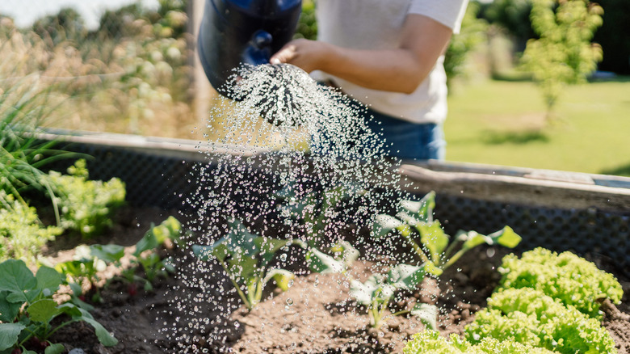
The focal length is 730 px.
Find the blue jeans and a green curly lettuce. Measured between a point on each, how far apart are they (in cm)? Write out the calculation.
Blue jeans: pixel (388, 136), depth ~ 174.5 cm
Green curly lettuce: pixel (562, 278), depth ~ 144.5 cm
Offset in the image plane ~ 43.3 cm
Depth offset = 174.5 - 144.5 = 30.0 cm
Total distance = sqrt(offset in the image plane**2 + depth offset**2) = sqrt(43.3**2 + 30.0**2) = 52.7 cm
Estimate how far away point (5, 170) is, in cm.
175.5
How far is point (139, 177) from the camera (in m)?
1.99
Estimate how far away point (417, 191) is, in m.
1.72
